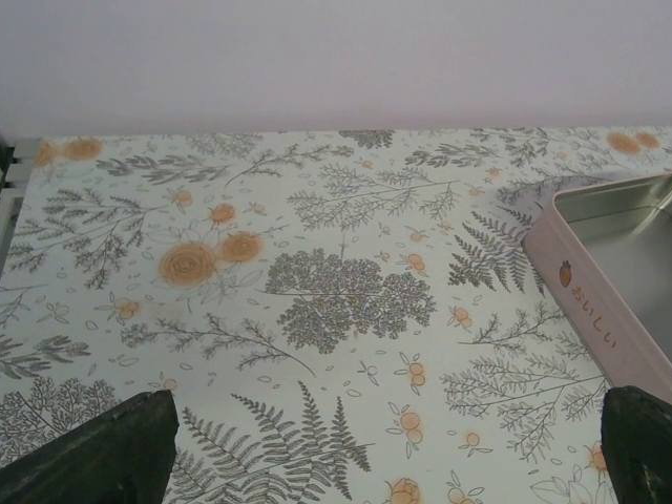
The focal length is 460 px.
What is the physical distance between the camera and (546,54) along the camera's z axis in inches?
17.31

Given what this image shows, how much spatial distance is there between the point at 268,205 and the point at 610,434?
1.103 feet

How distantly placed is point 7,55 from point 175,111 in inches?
4.91

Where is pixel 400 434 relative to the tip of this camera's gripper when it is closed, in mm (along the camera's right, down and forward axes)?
(31, 82, 193)

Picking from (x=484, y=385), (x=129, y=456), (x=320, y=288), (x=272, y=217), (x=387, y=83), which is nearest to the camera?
(x=129, y=456)

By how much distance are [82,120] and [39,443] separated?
282mm

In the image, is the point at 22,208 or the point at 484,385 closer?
the point at 484,385

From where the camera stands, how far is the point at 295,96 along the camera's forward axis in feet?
1.440

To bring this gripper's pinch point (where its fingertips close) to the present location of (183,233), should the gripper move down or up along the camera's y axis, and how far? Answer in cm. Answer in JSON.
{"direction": "up", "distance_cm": 4.9}

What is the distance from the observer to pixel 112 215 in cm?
37.2

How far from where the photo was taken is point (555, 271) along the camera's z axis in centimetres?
35.5

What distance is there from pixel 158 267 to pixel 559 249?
12.14 inches

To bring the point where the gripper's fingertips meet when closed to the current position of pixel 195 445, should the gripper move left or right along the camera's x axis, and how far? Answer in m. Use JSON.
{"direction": "left", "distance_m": 0.093}

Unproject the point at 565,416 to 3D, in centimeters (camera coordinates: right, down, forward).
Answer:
(16.0, 11.5, 30.2)

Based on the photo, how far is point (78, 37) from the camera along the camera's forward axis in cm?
37.3

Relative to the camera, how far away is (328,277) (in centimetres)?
35.5

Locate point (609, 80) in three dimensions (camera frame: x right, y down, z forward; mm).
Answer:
(305, -191, 476)

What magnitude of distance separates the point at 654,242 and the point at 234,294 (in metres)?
0.392

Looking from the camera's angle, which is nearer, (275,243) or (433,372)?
(433,372)

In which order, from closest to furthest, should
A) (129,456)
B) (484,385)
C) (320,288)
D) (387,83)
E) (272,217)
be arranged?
(129,456), (484,385), (320,288), (272,217), (387,83)

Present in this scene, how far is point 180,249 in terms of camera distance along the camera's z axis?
0.359m

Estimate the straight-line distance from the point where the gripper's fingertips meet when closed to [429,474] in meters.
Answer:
0.212

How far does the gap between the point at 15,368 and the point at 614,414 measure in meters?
0.330

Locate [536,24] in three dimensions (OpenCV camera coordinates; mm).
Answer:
(189, -215, 411)

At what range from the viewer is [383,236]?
1.261ft

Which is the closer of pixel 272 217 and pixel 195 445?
pixel 195 445

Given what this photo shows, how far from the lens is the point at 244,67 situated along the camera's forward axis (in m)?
0.410
